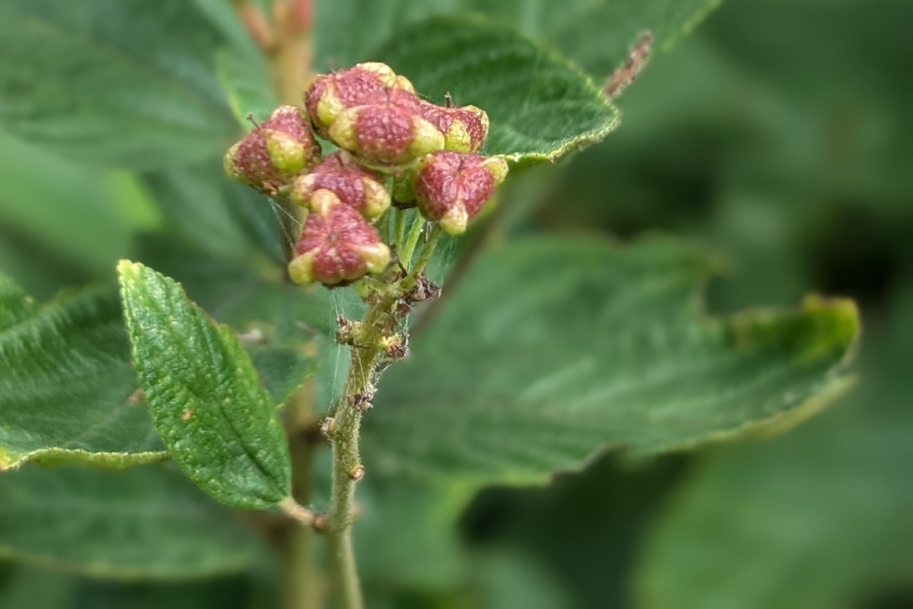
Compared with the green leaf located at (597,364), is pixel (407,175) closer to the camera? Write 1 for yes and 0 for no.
1

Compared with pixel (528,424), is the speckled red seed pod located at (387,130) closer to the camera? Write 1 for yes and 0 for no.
1

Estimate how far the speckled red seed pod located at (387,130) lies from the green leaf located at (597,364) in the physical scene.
0.037 m

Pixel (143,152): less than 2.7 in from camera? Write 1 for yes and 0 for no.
0

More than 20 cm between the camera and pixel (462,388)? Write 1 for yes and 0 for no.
0

